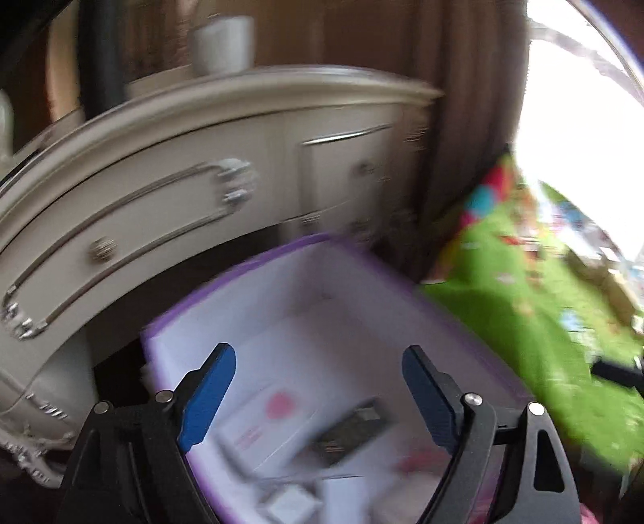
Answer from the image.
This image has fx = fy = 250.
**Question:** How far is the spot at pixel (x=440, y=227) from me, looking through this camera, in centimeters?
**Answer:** 50 centimeters, roughly.

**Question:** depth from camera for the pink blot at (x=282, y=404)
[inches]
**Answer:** Approximately 11 inches.

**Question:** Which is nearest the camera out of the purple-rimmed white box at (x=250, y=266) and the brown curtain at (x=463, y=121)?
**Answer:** The purple-rimmed white box is nearer the lens.

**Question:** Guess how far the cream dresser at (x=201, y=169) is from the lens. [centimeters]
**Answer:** It's 22 centimeters away.

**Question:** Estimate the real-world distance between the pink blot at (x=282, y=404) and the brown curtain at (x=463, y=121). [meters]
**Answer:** roughly 0.59 meters

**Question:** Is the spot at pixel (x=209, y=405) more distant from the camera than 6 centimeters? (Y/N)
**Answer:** Y

